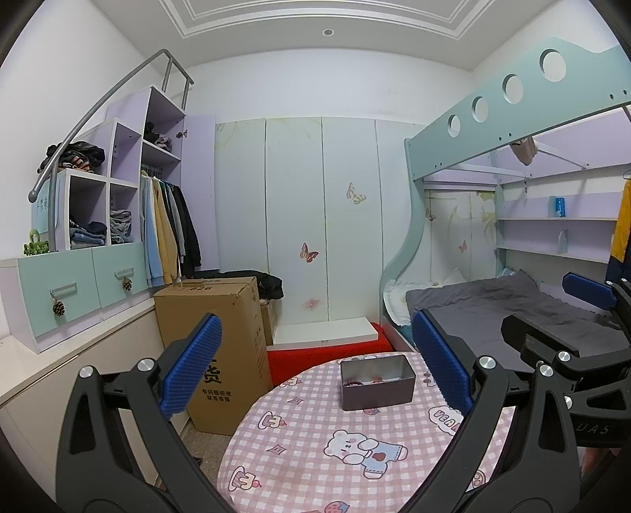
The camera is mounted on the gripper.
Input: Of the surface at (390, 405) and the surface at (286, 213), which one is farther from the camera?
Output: surface at (286, 213)
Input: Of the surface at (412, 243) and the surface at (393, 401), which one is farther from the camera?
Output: surface at (412, 243)
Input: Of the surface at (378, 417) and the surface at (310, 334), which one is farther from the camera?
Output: surface at (310, 334)
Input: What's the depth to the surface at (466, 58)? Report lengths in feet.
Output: 4.8
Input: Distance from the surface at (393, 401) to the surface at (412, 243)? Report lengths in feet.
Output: 4.6
